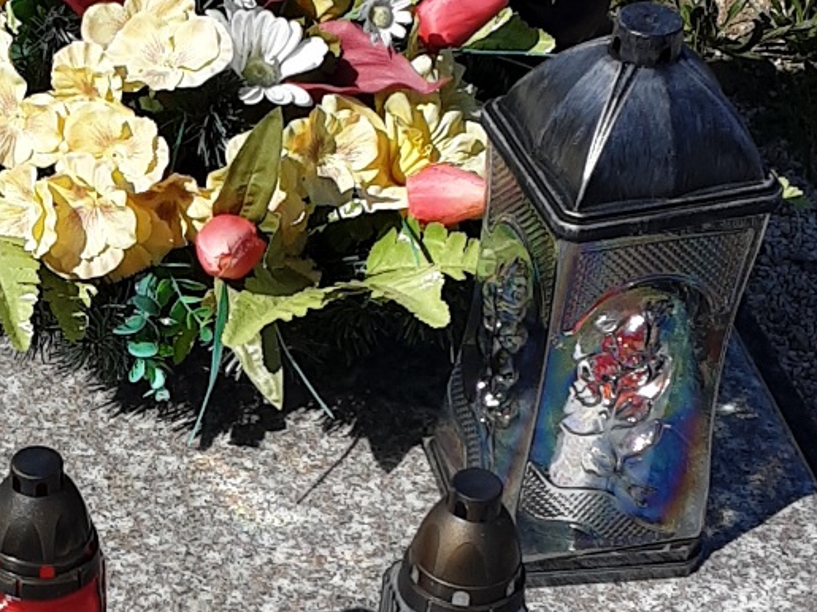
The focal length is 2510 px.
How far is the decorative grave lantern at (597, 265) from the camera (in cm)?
145.2
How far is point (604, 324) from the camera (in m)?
1.385
